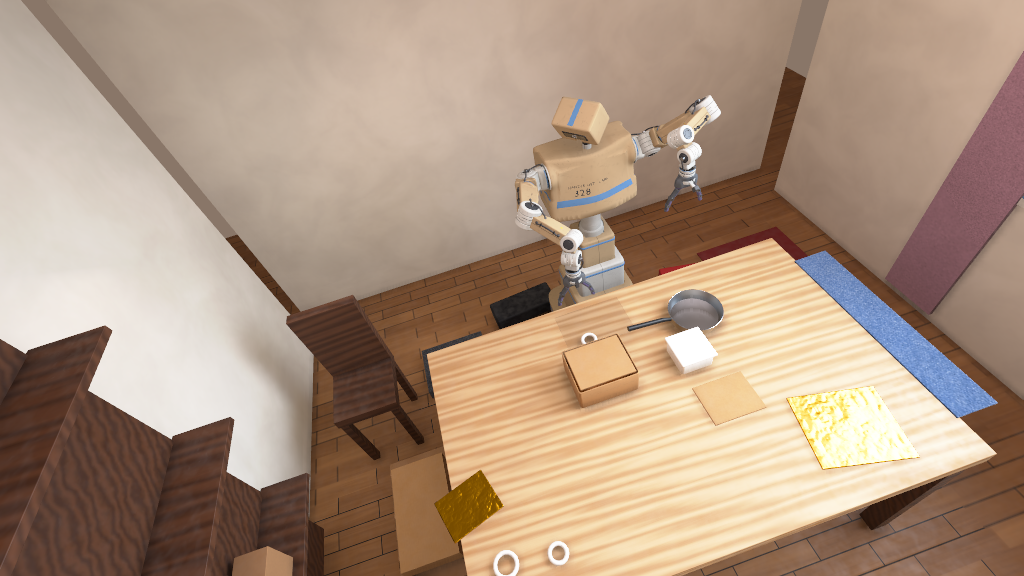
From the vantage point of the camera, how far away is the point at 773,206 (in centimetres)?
340.2

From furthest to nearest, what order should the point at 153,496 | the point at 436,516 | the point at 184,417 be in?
the point at 436,516 > the point at 184,417 > the point at 153,496

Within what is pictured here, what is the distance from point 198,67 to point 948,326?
4042mm

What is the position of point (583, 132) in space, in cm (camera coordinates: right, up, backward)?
(27.8, 60.4, -181.9)

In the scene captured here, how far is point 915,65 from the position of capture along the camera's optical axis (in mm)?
2238

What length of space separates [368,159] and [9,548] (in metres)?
2.295

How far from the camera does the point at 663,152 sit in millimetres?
3333

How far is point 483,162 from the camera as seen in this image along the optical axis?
299.9cm

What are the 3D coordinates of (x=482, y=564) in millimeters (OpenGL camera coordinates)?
(-95, -895, -1515)

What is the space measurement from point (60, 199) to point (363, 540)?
1929 mm

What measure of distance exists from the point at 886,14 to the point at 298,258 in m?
3.553

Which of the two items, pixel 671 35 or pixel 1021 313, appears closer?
pixel 1021 313

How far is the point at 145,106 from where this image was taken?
228.4 centimetres

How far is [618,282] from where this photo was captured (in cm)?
253.1

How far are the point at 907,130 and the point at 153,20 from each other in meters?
3.625

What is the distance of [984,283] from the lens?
2.254 meters

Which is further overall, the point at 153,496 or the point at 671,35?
the point at 671,35

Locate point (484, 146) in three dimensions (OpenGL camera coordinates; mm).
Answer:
(-172, 883, -2923)

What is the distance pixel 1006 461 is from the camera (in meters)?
2.102

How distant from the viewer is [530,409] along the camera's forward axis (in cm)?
184.6

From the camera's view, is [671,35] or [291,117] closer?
[291,117]

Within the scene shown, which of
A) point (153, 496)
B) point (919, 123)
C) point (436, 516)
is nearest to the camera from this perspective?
point (153, 496)

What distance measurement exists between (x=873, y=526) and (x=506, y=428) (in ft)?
5.400
